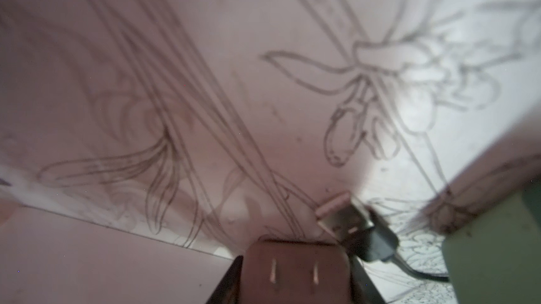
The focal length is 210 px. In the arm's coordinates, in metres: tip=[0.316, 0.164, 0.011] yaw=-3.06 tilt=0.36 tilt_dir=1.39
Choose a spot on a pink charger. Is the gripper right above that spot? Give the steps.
Pink charger: pixel (293, 285)
Going straight down, the gripper lands at: (296, 253)
Offset right in the image: about -0.001 m
Offset up in the image: about 0.018 m (measured parallel to the ground, though from here the point appears below the landing spot)
Image right, in the arm's axes = (cos(yaw), sin(yaw)) = (cos(-3.06), sin(-3.06)) = (-0.997, -0.082)
Image up, in the arm's axes = (-sin(yaw), cos(yaw)) = (0.082, -0.997)
Move = offset right * image right + offset up * image up = -0.001 * (-0.997, -0.082) + 0.018 * (0.082, -0.997) = (0.002, -0.018) m
Target = tip + move = (0.316, 0.164) + (0.002, -0.018) = (0.318, 0.146) m
Length of the move = sqrt(0.002^2 + (-0.018)^2) = 0.018 m
Lined up (within 0.02 m)? 0.018 < 0.02, so yes
